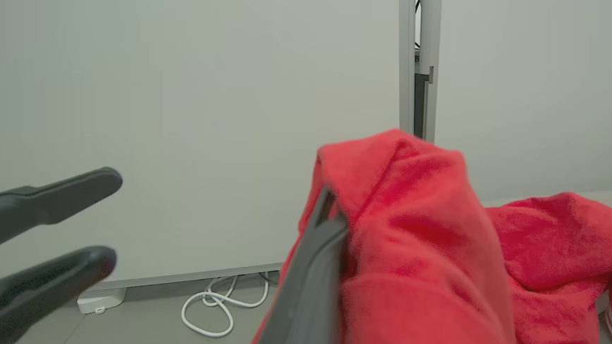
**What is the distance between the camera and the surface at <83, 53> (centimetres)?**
approximately 64.0 cm

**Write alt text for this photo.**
Dark gripper fingers and bunched soft fabric in front of pale wall panels, seen from a wrist camera.

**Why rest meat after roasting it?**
Resting lets the juices settle, so less liquid runs out when the meat is carved.

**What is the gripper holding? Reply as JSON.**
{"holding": "red cloth"}

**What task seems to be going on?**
Handling or folding a cloth

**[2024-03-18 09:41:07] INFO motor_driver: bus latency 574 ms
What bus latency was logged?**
The logged bus latency was 574 ms.

